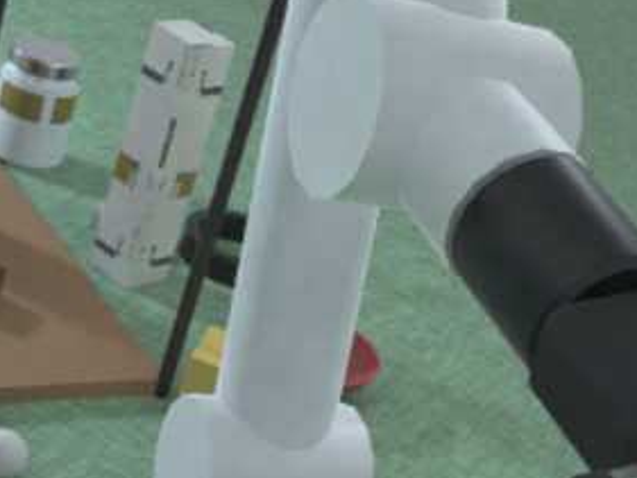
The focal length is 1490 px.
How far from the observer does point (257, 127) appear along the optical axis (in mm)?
1554

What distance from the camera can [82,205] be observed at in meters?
1.275

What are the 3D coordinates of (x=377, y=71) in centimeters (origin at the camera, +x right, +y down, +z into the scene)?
(2.0, -5.6, 50.7)

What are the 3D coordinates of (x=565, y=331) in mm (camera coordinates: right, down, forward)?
(72, 27, 432)

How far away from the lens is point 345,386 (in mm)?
1081

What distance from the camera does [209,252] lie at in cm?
99.9

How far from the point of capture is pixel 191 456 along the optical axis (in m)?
0.696

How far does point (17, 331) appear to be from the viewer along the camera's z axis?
1.042m

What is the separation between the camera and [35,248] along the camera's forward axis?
1156 mm

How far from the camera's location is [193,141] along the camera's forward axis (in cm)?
114.0

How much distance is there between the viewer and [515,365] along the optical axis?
4.114 feet
